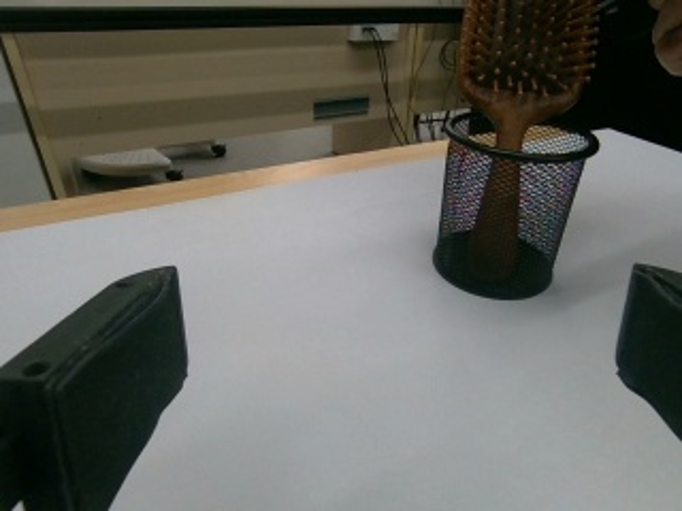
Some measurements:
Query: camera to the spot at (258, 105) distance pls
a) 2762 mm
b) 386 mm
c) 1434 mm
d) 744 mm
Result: c
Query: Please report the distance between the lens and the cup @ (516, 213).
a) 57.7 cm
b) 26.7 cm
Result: b
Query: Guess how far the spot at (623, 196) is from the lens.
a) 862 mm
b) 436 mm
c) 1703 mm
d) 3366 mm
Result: b
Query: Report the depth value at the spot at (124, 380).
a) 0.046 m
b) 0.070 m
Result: b
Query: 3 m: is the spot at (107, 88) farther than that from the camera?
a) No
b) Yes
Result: a
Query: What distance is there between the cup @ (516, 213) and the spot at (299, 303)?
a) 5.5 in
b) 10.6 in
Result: a
